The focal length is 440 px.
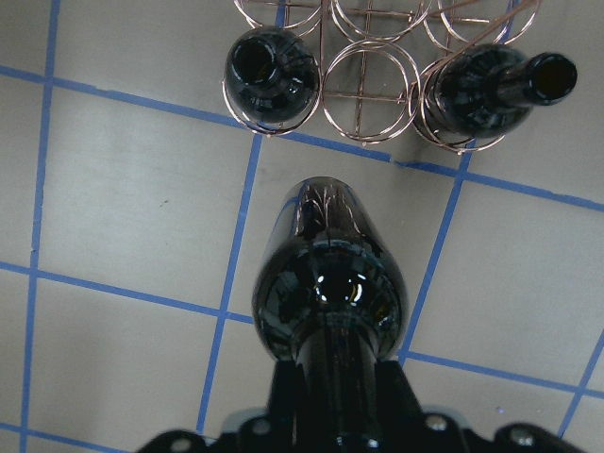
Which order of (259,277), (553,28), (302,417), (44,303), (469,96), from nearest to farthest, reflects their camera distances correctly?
(302,417) < (259,277) < (469,96) < (553,28) < (44,303)

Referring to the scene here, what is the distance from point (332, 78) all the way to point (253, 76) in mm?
256

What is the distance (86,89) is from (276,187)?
24.1cm

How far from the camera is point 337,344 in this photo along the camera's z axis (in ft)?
0.49

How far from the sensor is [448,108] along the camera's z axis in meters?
0.35

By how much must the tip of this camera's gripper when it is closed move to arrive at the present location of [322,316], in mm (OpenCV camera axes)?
(-5, -24, 10)

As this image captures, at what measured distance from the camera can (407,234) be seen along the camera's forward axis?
52.2 centimetres

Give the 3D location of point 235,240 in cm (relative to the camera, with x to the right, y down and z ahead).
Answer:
(-8.8, 2.0, 53.1)

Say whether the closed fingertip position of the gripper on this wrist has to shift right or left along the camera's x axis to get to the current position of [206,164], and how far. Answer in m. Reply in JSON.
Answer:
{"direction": "left", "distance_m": 0.129}

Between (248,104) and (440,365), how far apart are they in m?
0.42

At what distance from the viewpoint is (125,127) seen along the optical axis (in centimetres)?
50.2

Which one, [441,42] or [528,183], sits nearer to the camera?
[441,42]

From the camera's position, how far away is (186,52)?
1.571 feet

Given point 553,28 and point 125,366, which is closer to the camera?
point 553,28

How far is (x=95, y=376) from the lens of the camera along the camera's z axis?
58.6cm

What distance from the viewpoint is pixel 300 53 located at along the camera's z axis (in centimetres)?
32.2

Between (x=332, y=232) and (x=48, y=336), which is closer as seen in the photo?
(x=332, y=232)

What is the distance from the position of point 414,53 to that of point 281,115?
21.8 cm

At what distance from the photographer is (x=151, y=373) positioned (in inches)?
22.90

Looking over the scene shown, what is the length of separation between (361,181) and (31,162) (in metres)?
0.39

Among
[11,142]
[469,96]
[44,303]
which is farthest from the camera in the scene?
[44,303]

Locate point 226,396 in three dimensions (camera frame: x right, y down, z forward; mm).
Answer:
(-110, 233, 587)

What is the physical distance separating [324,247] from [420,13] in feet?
1.22

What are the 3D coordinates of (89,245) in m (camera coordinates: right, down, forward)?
(-0.270, 0.027, 0.539)

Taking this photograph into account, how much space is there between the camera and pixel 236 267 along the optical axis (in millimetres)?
540

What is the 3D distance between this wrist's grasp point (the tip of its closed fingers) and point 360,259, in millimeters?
56

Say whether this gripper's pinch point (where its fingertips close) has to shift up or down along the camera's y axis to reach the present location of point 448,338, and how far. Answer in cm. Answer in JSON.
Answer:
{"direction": "down", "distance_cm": 8.6}
